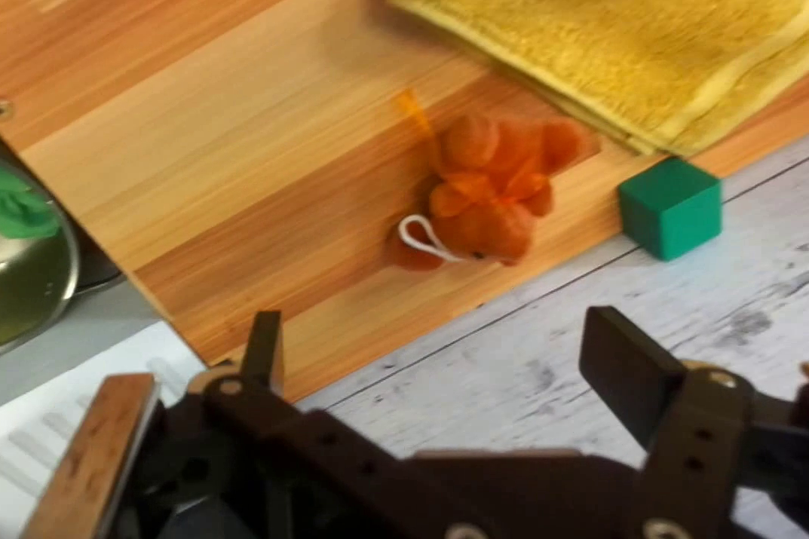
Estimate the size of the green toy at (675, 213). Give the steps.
Physical size ≈ 4.0 cm
Edge pixels: (651, 168), (694, 248)
Size in pixels = √((694 − 651)² + (248 − 168)²) = 91 px
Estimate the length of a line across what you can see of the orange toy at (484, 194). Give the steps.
Physical size ≈ 5.3 cm
Edge pixels: (473, 258), (498, 119)
Size in pixels = √((498 − 473)² + (258 − 119)²) = 141 px
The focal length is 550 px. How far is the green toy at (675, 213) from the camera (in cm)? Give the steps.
Distance from the camera = focal length × physical size ÷ size in pixels = 550 × 4.0 ÷ 91 = 24.2 cm
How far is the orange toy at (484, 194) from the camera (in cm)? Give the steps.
Distance from the camera = focal length × physical size ÷ size in pixels = 550 × 5.3 ÷ 141 = 20.7 cm
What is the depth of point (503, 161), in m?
0.203
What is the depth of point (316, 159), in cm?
21.6
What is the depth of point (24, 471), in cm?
26.9
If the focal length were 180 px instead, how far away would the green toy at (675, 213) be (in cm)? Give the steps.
Distance from the camera = focal length × physical size ÷ size in pixels = 180 × 4.0 ÷ 91 = 7.9 cm
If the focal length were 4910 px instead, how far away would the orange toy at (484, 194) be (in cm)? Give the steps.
Distance from the camera = focal length × physical size ÷ size in pixels = 4910 × 5.3 ÷ 141 = 184.6 cm
